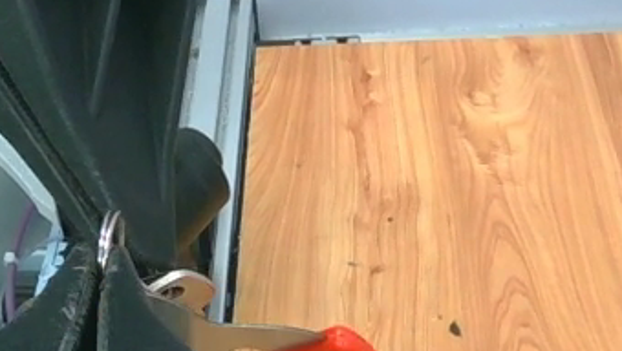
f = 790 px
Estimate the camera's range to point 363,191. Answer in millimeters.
558 millimeters.
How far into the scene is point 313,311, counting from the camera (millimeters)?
498 millimeters.
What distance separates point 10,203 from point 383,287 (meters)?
0.271 meters.
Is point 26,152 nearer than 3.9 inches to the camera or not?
No.
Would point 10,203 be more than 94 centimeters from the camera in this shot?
No.
